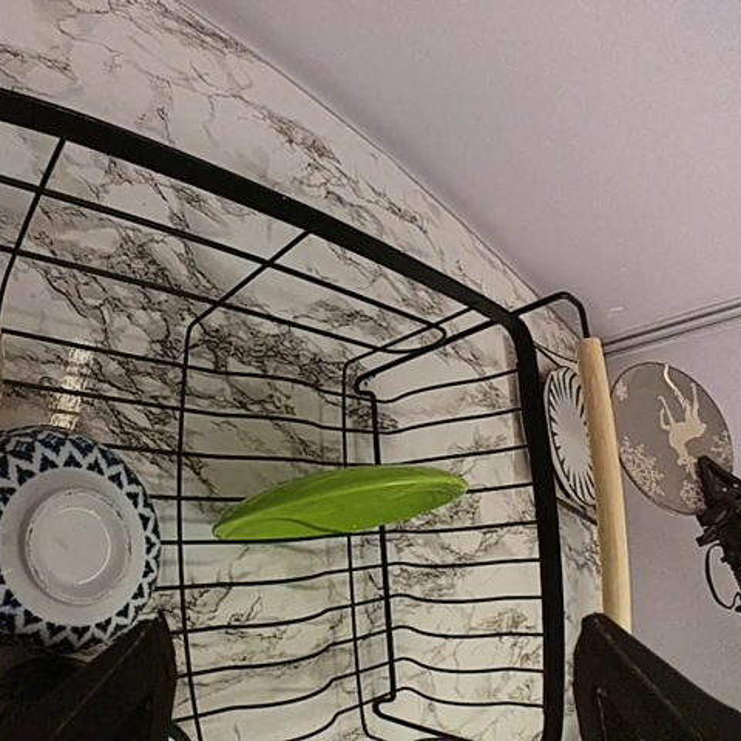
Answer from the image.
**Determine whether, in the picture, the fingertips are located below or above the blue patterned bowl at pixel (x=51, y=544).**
Below

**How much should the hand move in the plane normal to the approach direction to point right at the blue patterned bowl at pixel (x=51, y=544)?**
12.8 centimeters to the left / 4.6 centimeters down

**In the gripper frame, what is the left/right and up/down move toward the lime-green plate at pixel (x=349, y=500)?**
1.0 centimeters to the left / 7.1 centimeters down

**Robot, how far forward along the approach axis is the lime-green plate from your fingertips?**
Approximately 14.2 centimeters

